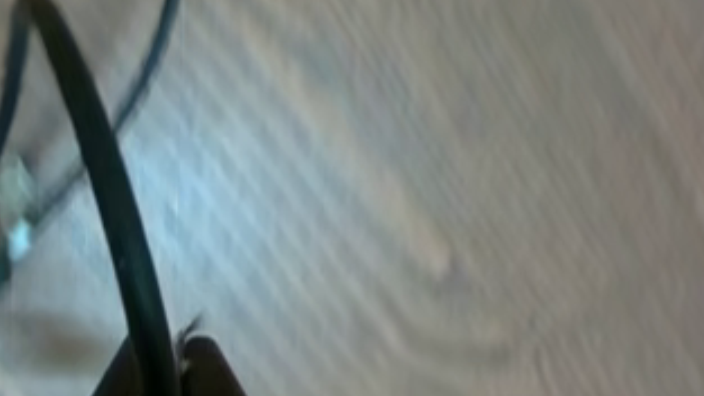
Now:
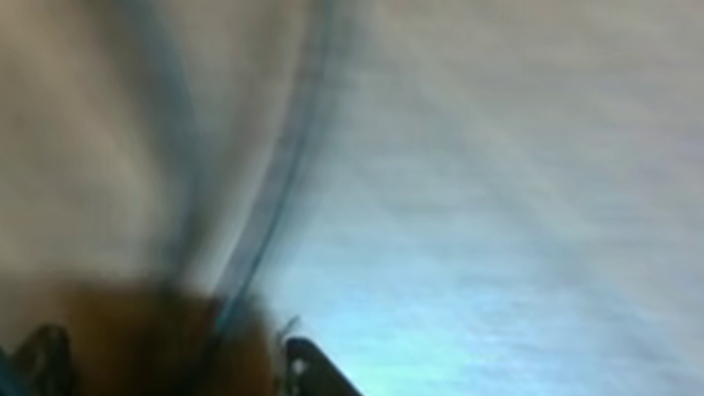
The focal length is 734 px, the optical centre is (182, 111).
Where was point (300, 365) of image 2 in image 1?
on the gripper
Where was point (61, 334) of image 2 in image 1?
on the gripper
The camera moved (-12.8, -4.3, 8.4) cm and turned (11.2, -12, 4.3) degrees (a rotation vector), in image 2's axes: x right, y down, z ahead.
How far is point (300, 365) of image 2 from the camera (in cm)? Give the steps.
Same point in image 1: it moves with the camera, so can't triangulate
Depth: about 8.3 cm
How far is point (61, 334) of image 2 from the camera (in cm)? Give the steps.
Same point in image 1: it moves with the camera, so can't triangulate
Depth: about 9.1 cm
